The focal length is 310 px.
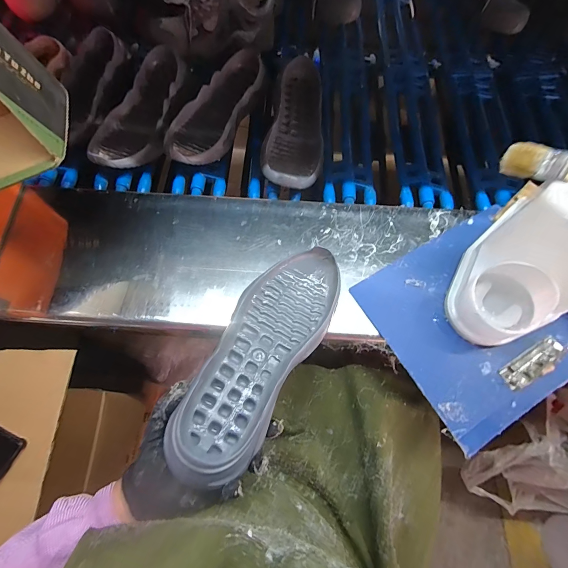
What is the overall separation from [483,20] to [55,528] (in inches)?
47.63

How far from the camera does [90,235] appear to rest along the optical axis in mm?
639

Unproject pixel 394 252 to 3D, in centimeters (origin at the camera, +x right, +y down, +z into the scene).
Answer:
(17.4, -5.0, 49.7)

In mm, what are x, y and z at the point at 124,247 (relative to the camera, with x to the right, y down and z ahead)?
(-253, -58, 495)

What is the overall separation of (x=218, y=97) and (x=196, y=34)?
0.484 ft

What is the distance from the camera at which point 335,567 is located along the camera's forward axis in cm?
24.0

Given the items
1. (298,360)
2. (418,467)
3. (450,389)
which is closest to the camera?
(298,360)

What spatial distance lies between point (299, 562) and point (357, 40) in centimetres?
97.8

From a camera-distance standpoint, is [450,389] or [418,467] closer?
[450,389]

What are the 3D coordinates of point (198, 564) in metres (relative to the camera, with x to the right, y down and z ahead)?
(-0.056, 0.184, 0.207)

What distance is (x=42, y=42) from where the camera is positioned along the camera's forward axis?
0.633 metres

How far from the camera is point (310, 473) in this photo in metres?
0.446

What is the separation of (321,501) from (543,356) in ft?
1.195

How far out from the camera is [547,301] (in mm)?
377

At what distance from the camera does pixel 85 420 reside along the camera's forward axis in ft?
1.967

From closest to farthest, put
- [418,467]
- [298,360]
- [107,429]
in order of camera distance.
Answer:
[298,360] → [418,467] → [107,429]

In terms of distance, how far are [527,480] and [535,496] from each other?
0.124 m

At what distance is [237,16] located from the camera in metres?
0.643

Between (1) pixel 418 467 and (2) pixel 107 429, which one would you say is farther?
(2) pixel 107 429

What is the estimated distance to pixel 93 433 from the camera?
60.7 centimetres

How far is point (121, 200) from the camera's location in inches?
20.77

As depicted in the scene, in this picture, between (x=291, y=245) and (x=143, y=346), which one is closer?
(x=291, y=245)

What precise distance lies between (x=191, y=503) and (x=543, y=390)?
451 millimetres
